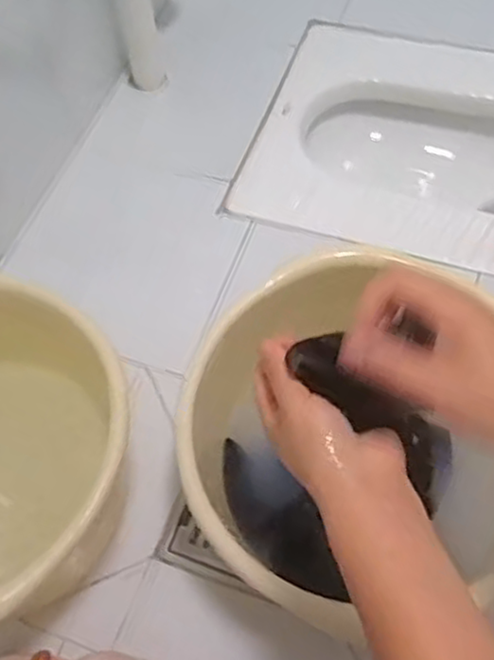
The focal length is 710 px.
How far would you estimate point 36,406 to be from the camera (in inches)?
31.71

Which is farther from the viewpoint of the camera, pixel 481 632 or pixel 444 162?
pixel 444 162

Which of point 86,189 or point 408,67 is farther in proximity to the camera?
point 408,67

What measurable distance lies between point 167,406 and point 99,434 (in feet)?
0.281

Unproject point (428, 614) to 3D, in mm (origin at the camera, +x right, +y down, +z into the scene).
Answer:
(88, 137, 349)

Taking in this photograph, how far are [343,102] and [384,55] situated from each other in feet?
0.314

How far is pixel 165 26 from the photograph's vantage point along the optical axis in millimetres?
1149

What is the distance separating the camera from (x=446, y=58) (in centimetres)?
111.3

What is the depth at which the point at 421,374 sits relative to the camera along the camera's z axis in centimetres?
36.6

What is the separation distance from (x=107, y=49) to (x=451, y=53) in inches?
21.47

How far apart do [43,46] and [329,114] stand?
466mm

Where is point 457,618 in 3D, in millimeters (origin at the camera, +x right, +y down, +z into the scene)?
(102, 139, 347)

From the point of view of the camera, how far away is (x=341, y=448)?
39.0cm

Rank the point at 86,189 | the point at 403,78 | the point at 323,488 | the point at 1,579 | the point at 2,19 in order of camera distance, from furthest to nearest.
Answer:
the point at 403,78 → the point at 86,189 → the point at 2,19 → the point at 1,579 → the point at 323,488

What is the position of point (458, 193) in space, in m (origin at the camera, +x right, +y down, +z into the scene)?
(0.347, -0.225, 1.151)

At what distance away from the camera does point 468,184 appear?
114.7 cm

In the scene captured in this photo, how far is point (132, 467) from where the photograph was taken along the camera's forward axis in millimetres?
807

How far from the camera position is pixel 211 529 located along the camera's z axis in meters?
0.591

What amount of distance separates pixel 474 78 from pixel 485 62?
0.131 ft

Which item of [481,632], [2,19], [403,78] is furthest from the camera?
[403,78]

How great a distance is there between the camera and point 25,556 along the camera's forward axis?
76.3cm

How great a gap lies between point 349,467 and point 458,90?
34.69 inches
